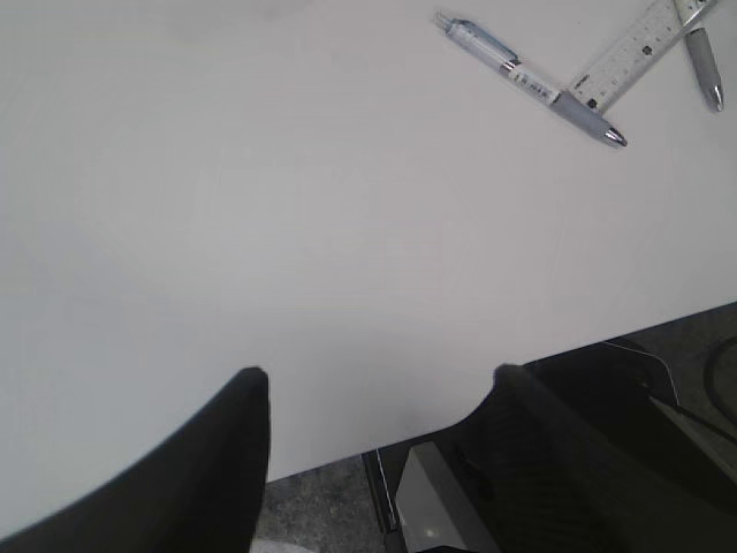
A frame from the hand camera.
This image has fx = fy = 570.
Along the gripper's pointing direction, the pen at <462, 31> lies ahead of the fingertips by 294 millimeters.
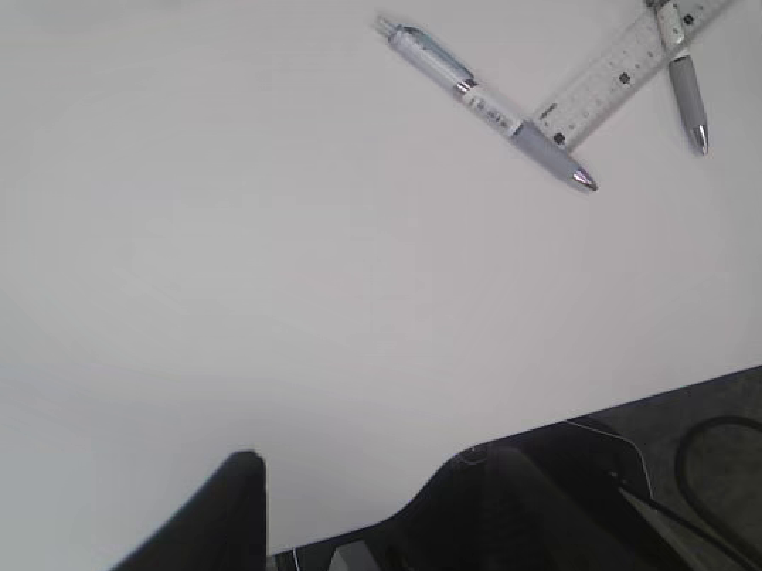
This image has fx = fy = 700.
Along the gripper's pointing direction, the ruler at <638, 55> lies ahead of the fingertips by 318 millimeters.
